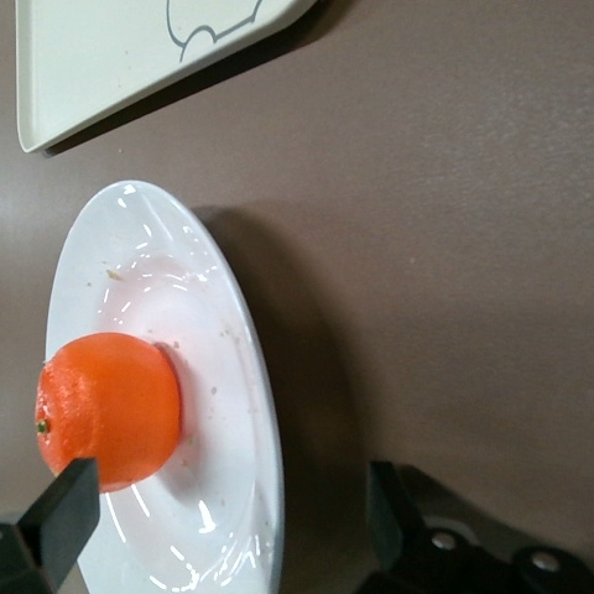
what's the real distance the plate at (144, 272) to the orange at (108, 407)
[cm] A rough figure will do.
7 cm
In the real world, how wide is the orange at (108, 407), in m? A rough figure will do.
0.07 m
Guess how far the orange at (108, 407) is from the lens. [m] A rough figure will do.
0.21 m
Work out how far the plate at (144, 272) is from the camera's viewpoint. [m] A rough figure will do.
0.24 m
